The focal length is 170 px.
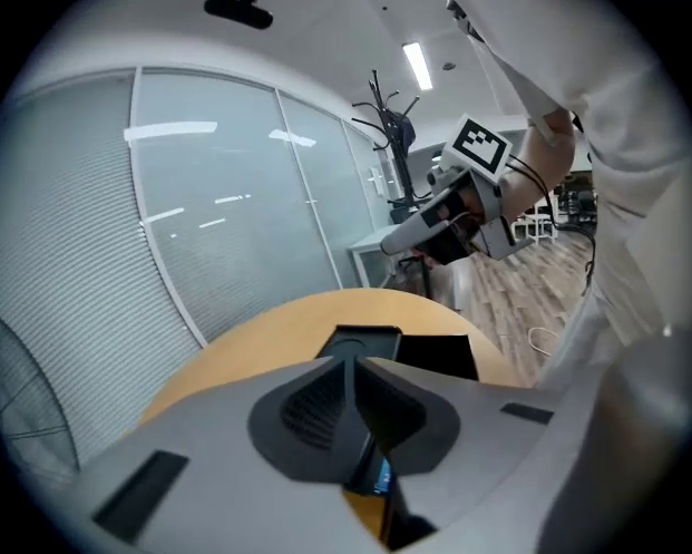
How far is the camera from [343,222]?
1528 millimetres

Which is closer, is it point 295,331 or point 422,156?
point 295,331

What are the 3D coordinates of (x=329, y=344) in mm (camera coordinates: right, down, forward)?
(-31, 126, 296)

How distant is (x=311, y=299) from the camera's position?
70.8 cm

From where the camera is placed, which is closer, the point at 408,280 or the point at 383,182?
the point at 408,280

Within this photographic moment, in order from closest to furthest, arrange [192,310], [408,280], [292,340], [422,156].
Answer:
[292,340] → [192,310] → [408,280] → [422,156]

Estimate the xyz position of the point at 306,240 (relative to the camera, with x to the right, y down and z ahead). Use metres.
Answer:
(-0.278, -0.263, 1.162)

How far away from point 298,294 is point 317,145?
129.7 centimetres

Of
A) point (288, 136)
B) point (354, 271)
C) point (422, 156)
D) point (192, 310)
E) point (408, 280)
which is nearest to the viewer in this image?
point (192, 310)

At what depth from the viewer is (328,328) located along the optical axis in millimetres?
477

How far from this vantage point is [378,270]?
78.31 inches

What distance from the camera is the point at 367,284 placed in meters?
1.707

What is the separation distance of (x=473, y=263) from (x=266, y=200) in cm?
245.0

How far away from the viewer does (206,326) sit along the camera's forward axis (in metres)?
0.621

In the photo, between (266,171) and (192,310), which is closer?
(192,310)

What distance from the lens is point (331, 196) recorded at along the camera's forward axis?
4.565 ft

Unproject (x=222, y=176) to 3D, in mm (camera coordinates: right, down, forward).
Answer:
(-636, -519, 670)

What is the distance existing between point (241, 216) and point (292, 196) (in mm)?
412

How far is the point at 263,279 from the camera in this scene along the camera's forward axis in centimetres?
88.3

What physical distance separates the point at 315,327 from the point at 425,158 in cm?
334.1

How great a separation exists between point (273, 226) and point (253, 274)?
31.5 centimetres

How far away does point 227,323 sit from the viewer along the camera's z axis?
704 millimetres

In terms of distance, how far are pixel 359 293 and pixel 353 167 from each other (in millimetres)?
1742
